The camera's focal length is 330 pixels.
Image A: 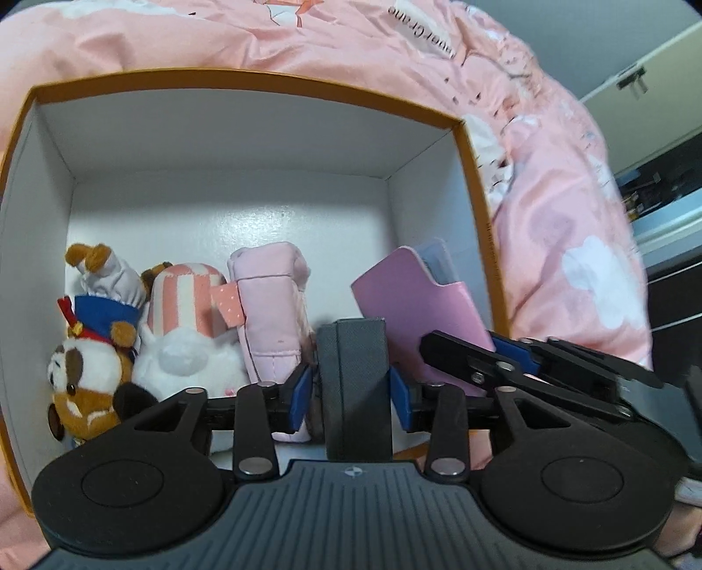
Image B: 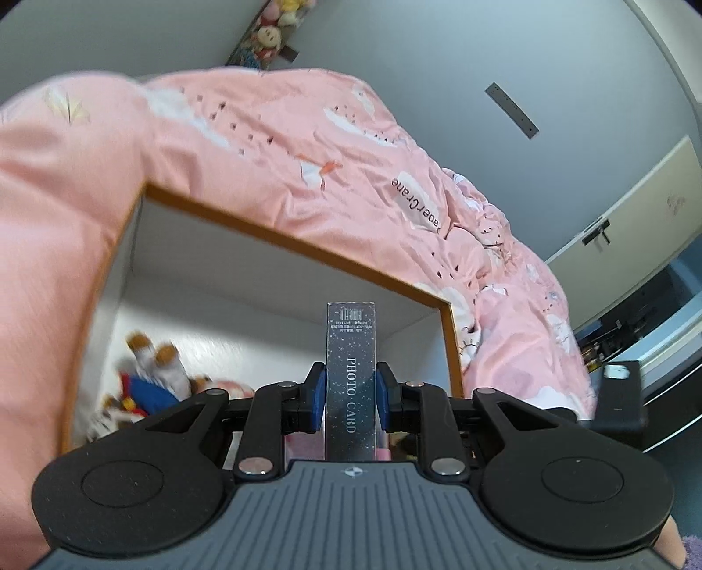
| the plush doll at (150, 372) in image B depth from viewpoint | 0.187 m. |
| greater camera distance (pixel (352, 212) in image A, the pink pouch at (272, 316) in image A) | Pixel (352, 212) in image A. |
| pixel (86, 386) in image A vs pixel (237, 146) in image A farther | Pixel (237, 146) in image A. |
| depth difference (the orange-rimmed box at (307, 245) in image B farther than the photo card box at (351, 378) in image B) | 0.099 m. |
